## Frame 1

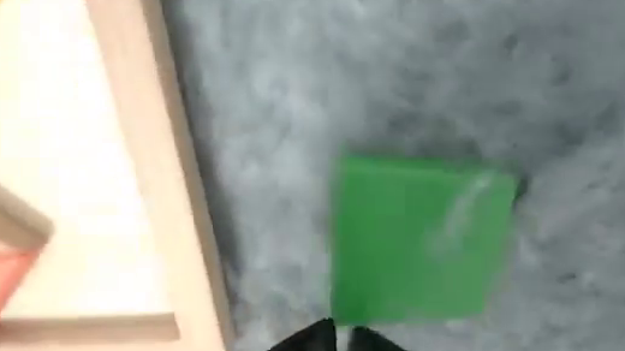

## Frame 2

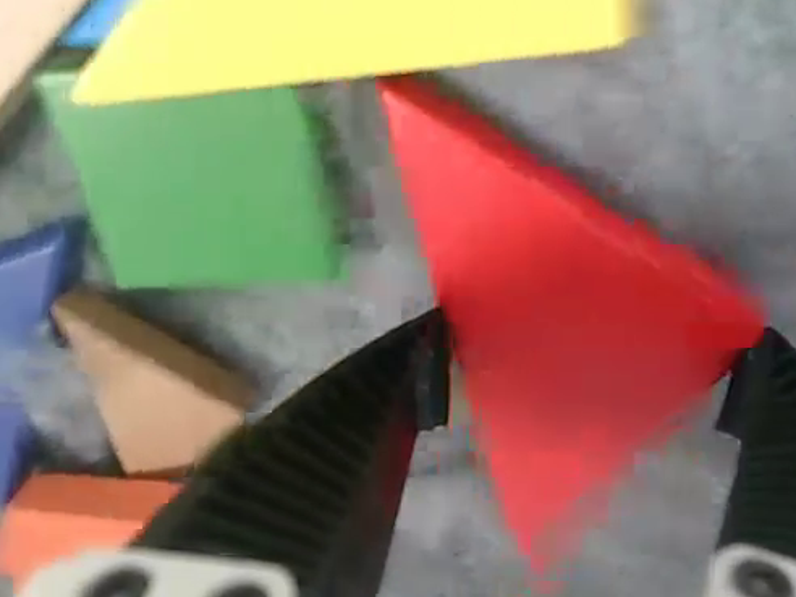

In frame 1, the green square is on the right.
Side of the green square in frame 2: left.
